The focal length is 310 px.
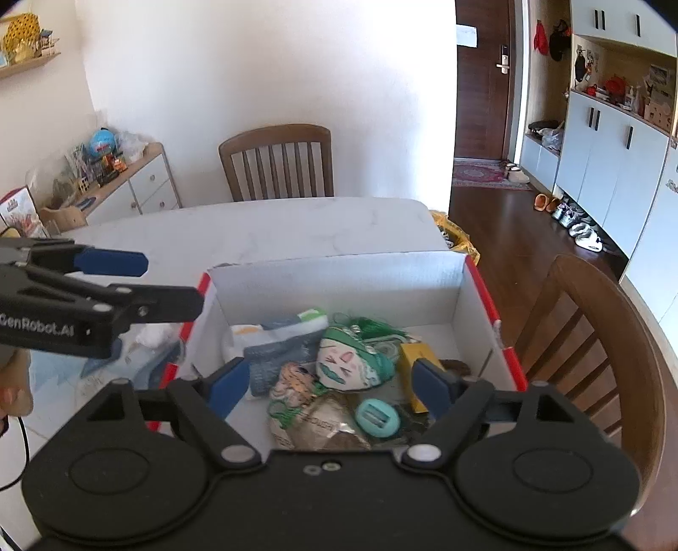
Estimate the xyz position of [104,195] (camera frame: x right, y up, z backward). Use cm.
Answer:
(-81.1, 33.5, -87.2)

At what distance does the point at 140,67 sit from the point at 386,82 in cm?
106.0

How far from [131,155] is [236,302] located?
1.216 m

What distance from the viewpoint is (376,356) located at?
294mm

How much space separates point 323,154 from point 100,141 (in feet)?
3.375

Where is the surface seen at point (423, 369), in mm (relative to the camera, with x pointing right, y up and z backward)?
(36, -31, -117)

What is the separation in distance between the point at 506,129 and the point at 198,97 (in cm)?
274.0

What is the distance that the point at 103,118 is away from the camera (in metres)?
1.056

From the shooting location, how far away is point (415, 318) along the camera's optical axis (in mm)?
367

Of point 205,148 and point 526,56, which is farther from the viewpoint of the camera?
point 526,56

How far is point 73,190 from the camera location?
887 mm

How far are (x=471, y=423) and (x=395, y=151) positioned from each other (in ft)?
4.368

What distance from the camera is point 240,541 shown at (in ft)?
0.114

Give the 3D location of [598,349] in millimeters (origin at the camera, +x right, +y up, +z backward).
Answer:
(1228, -277, -1043)

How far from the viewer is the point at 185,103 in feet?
3.508

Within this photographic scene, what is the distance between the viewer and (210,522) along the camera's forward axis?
0.123ft

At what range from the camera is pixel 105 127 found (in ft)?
3.541

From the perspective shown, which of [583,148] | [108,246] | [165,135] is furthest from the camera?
[583,148]

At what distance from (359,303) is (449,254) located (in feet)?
0.373

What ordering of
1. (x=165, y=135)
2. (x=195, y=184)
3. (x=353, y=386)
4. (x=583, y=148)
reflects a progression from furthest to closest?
(x=583, y=148), (x=195, y=184), (x=165, y=135), (x=353, y=386)

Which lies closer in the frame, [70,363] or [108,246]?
[70,363]

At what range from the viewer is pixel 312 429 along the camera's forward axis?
25.0cm

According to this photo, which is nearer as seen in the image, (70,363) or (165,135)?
(70,363)
